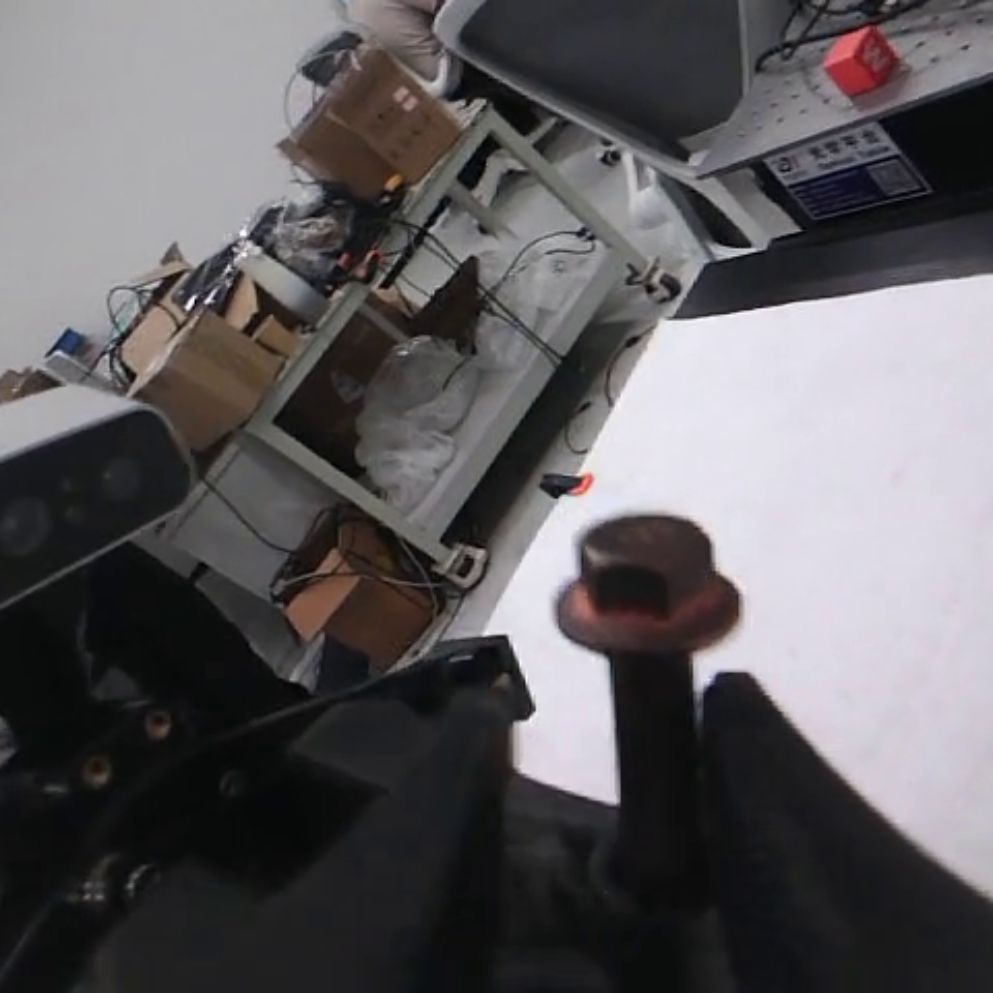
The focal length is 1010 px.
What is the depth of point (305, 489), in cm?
210.1
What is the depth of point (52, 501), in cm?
18.6
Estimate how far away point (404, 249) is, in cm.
218.5
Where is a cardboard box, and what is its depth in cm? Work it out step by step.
Position in the image: (212, 373)
Endpoints: (169, 346), (249, 414)
Size in pixels = sqrt((249 - 169)**2 + (414 - 346)**2) = 105 px
Actual size ~ 18.1 cm
Depth = focal length * actual size / size in pixels = 1010 * 18.1 / 105 = 174.1 cm
